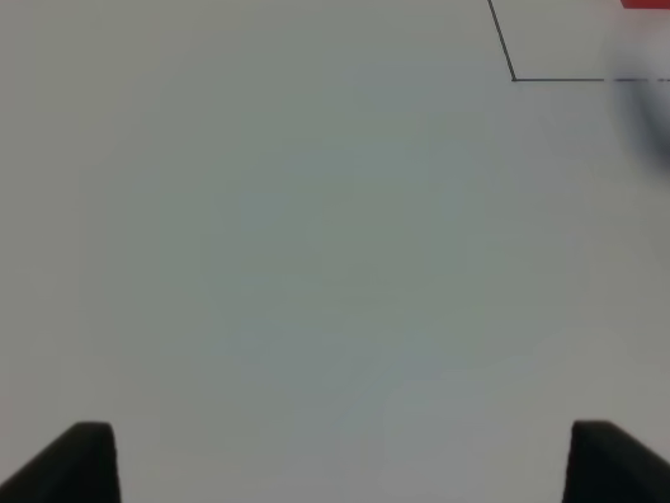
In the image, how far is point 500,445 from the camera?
14.41 inches

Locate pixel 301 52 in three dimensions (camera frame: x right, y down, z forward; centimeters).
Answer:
(-2.4, -14.0, 54.4)

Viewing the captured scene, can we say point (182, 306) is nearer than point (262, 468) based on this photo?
No

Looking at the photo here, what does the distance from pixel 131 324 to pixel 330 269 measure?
0.361 ft

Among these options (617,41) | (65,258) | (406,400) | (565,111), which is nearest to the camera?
(406,400)

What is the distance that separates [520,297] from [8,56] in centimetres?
36.5

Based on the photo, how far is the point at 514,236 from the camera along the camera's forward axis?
17.82 inches

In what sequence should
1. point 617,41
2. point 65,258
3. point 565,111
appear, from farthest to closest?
point 617,41 > point 565,111 > point 65,258

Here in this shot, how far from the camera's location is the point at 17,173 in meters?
0.45

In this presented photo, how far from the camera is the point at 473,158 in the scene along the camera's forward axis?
49.2 centimetres

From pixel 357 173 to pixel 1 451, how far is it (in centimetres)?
24.9

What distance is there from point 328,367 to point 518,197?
171mm

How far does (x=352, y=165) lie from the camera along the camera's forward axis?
47.8 centimetres

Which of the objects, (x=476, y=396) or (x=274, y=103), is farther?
(x=274, y=103)

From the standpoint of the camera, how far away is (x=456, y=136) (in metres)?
0.50

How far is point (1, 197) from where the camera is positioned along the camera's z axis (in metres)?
0.44

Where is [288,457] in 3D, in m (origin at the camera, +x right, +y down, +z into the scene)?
(-0.021, 0.095, 0.354)

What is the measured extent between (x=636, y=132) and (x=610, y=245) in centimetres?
10.9

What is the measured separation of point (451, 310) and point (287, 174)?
0.13 meters

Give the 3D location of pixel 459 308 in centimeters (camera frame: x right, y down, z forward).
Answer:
(6.8, 3.1, 41.6)

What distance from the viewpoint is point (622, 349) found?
0.41 metres

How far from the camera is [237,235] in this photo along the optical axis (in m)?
0.43
